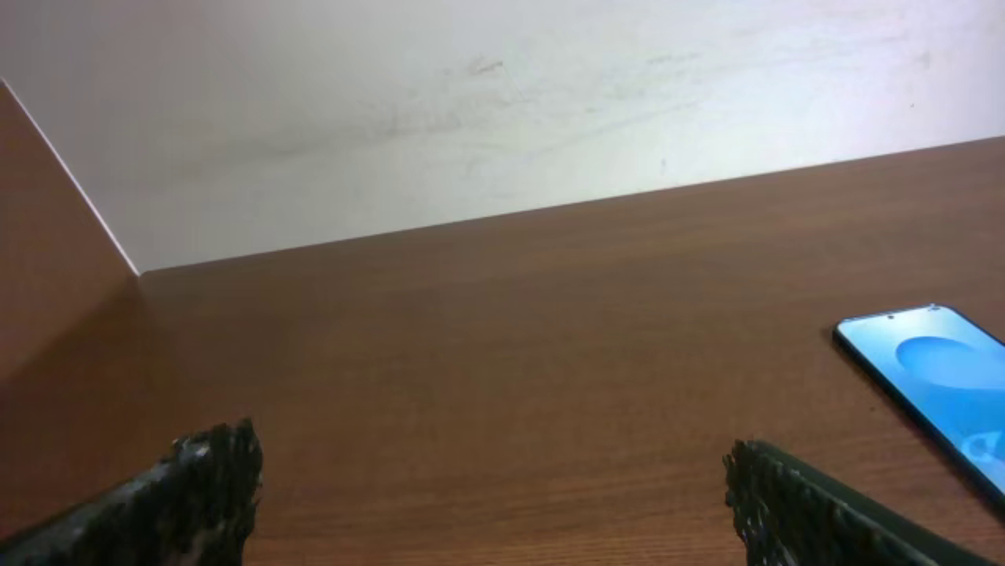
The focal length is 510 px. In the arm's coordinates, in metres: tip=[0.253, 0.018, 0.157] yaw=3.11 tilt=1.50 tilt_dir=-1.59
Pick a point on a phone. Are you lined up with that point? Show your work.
Phone: at (922, 351)
Going straight down, the gripper lands: below the picture
Offset right in the picture: about 0.230 m
Offset up in the picture: about 0.183 m
Picture right, in the arm's axes = (cos(yaw), sin(yaw)) = (cos(3.11), sin(3.11)) = (-1.000, 0.032)
Picture up, in the arm's axes = (-sin(yaw), cos(yaw)) = (-0.032, -1.000)
Move = offset right * picture right + offset up * picture up = 0.230 * (-1.000, 0.032) + 0.183 * (-0.032, -1.000) = (-0.236, -0.176) m
Target = tip + move = (0.253, 0.018) + (-0.236, -0.176) = (0.017, -0.158) m
Length of the move = sqrt((-0.236)^2 + (-0.176)^2) = 0.294 m
Lined up (within 0.02 m)? 0.294 >= 0.02, so no
